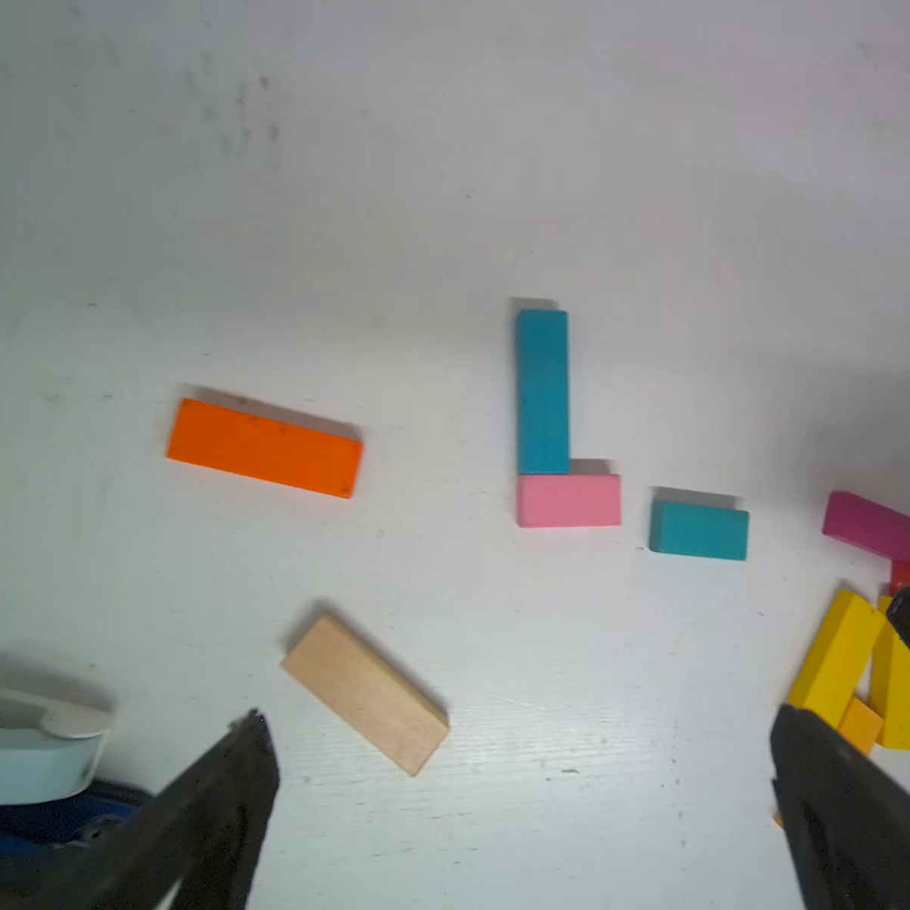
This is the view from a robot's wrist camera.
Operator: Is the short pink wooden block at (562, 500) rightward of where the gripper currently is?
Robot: yes
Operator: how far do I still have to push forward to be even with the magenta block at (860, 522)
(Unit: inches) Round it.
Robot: about 9 in
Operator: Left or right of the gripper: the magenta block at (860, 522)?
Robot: right
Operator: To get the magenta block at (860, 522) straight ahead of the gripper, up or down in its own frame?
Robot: down
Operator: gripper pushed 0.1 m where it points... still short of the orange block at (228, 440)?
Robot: yes
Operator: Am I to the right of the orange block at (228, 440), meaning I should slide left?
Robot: yes
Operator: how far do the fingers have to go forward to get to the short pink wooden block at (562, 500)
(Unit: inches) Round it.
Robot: about 7 in
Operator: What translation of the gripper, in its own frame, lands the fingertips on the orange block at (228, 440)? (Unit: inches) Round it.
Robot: 6 in left, 1 in down, 7 in forward
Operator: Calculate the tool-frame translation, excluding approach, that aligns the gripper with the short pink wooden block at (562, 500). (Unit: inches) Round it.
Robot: 1 in right, 3 in down
